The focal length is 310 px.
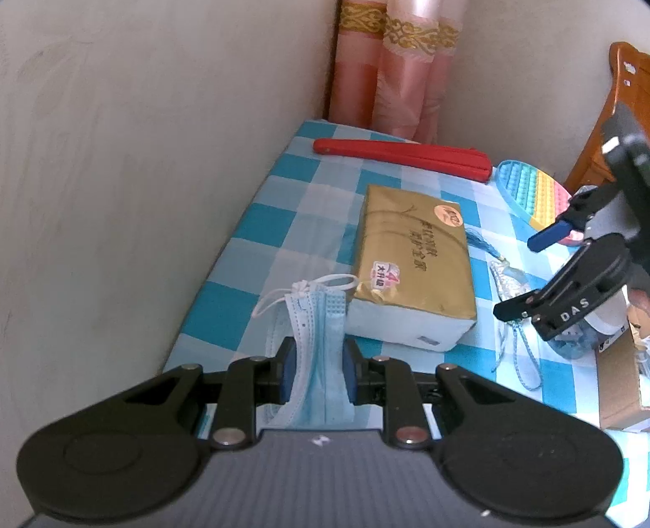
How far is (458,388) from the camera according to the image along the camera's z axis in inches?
3.04

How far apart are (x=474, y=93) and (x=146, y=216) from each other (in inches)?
45.94

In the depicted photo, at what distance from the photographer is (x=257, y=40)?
8.94 inches

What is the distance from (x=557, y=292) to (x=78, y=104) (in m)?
0.288

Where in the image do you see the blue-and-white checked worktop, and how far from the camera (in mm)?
(282,225), 327 mm

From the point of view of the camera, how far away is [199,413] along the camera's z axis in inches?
3.15

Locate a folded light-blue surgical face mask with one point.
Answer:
[320, 346]

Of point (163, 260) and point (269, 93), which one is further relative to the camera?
point (269, 93)

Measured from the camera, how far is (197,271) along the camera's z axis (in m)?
0.255

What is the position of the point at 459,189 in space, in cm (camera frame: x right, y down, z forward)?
(19.4, -10.8, 41.1)

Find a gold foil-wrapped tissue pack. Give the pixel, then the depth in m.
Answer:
(412,266), 0.225 m

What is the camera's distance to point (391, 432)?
0.196 ft

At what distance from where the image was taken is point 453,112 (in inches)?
39.47

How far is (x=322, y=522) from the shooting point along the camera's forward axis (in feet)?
0.120

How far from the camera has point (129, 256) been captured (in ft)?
0.521

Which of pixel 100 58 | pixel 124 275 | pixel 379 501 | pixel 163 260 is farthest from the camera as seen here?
pixel 163 260

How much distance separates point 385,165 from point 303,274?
228mm

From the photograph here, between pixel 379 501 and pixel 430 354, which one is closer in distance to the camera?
pixel 379 501

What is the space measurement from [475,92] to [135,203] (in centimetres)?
117.5

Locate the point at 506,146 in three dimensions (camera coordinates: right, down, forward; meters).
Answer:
(0.731, -0.475, 1.029)
